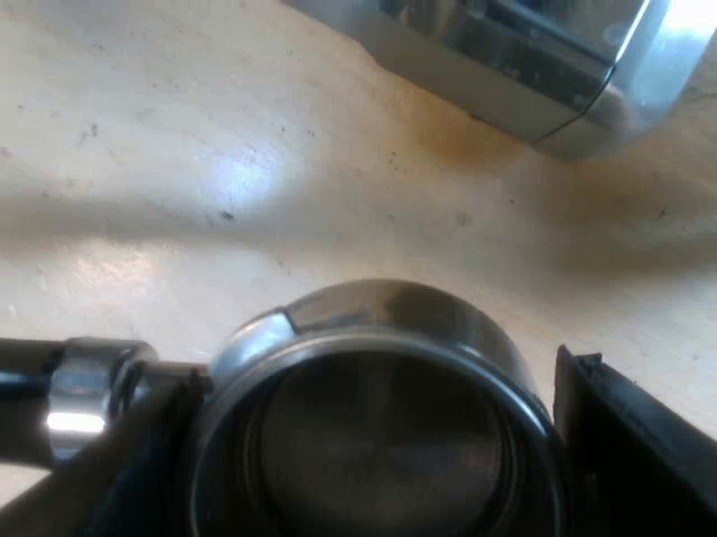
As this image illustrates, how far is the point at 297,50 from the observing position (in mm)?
232

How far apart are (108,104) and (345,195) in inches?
3.39

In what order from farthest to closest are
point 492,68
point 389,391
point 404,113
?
point 404,113
point 492,68
point 389,391

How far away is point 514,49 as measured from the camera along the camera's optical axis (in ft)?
0.587

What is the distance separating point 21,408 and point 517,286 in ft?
0.584

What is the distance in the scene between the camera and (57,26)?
228mm

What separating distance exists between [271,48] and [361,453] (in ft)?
0.508

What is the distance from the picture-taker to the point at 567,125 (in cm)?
19.5

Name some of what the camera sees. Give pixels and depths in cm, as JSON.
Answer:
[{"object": "espresso machine", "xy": [525, 67], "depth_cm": 18.1}, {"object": "holder", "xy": [375, 337], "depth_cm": 9.4}]

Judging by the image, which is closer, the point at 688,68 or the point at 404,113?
the point at 688,68

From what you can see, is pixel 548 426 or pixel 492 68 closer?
pixel 548 426

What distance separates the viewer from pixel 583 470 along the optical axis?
0.106m

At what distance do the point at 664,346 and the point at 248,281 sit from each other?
15.9 cm

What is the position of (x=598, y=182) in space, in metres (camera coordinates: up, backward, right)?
(0.035, -0.247, 0.083)

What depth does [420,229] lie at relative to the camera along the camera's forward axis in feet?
0.816

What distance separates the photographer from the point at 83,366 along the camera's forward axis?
0.123 metres

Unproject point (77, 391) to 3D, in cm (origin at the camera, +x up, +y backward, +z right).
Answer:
(-1.9, -12.1, -5.1)

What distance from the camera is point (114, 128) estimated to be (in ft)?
0.777
